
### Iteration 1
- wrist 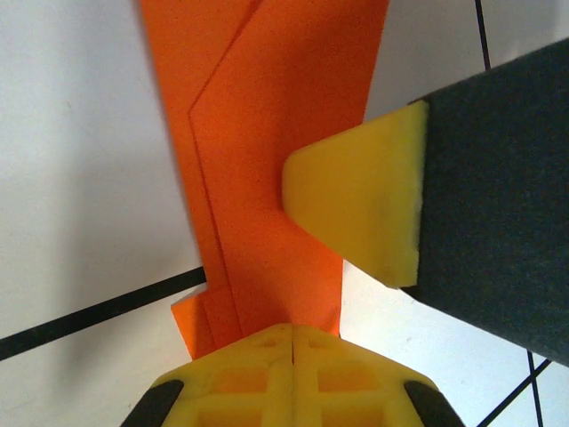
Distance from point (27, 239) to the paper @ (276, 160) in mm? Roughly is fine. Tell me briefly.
About 56 mm apart.
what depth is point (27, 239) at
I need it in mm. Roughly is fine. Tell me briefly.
The depth is 67 mm.
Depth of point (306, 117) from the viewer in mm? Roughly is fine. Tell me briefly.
Close to 94 mm.

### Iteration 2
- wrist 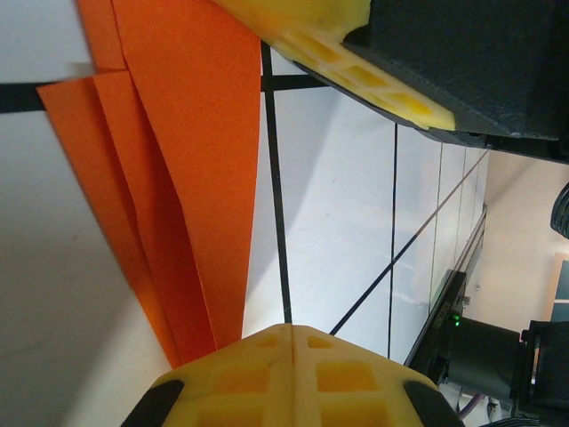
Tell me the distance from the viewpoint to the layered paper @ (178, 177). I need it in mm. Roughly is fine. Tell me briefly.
Approximately 72 mm.

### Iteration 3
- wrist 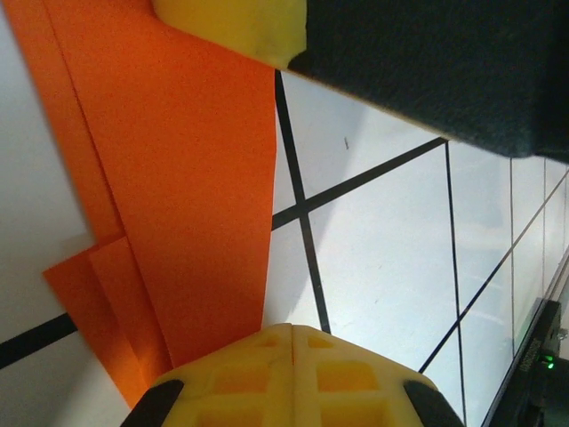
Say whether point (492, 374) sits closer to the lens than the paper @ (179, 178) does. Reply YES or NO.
NO
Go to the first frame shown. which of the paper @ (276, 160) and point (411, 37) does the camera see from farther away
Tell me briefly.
Point (411, 37), it's more distant.
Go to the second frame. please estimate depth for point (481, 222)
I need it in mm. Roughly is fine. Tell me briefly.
532 mm or so.
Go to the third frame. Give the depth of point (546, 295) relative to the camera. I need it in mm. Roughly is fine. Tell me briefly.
357 mm.
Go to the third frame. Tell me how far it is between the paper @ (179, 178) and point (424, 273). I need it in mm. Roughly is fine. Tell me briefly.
About 125 mm, straight-line.
